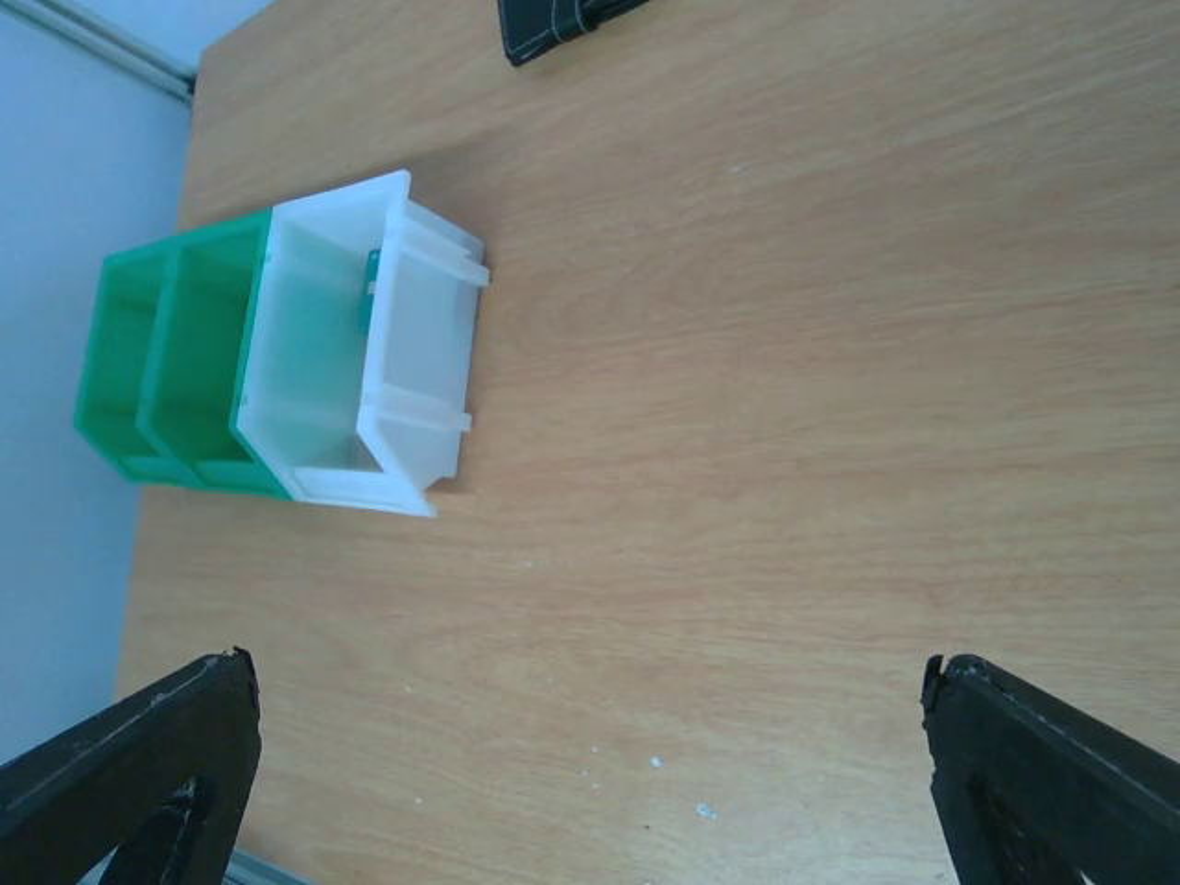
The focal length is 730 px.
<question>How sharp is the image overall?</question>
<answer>Slightly soft, but clear enough</answer>
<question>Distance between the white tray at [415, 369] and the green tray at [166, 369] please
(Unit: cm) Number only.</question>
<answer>22.9</answer>
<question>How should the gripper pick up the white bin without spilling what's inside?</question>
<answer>Grip it firmly by a side wall and keep it level while lifting.</answer>
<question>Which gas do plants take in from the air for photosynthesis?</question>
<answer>Carbon dioxide</answer>
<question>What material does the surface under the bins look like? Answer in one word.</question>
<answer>Wood</answer>
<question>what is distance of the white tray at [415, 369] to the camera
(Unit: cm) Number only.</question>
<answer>39.5</answer>
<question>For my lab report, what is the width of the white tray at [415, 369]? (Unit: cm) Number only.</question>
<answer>13.1</answer>
